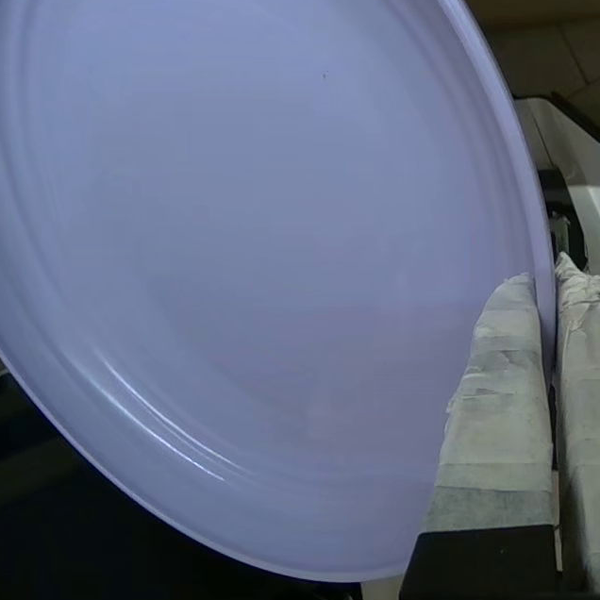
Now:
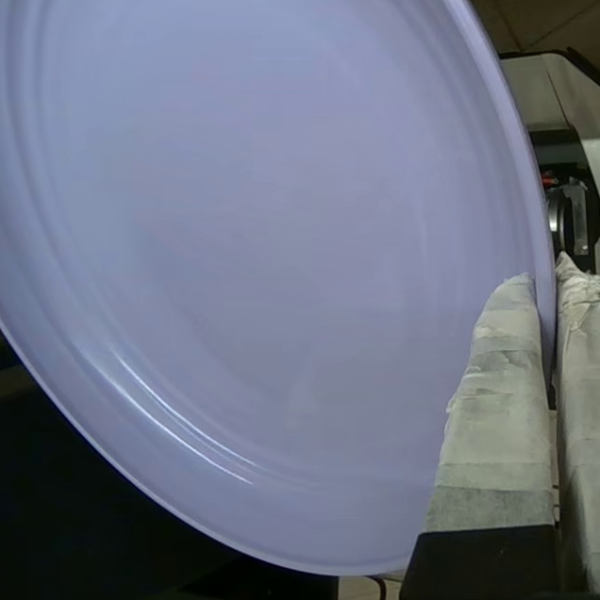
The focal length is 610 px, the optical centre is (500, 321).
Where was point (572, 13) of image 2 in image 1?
out of view
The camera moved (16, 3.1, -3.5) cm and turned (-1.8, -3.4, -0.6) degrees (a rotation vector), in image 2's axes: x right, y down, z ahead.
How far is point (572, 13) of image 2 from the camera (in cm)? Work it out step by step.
In image 1: out of view, so can't triangulate
Estimated depth ~ 90.1 cm
